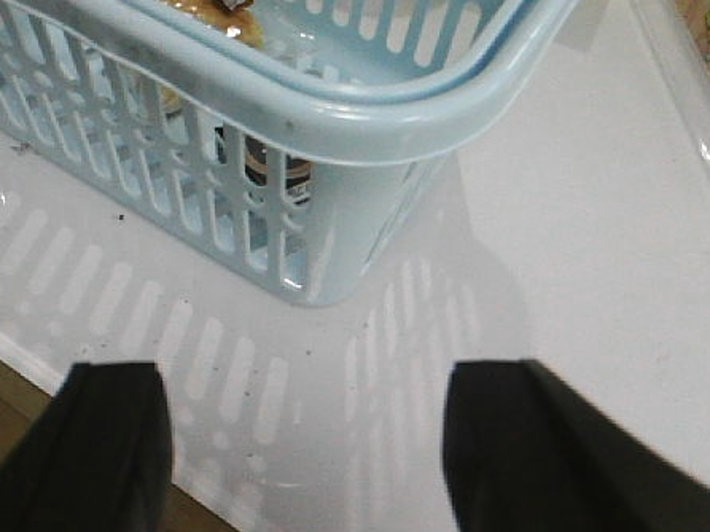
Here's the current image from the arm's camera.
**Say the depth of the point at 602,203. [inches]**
18.2

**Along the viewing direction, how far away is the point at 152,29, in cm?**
23.2

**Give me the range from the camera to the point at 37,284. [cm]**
38.4

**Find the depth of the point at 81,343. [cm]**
37.2

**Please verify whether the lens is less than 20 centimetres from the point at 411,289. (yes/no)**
No.

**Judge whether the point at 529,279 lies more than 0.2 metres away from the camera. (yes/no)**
Yes.

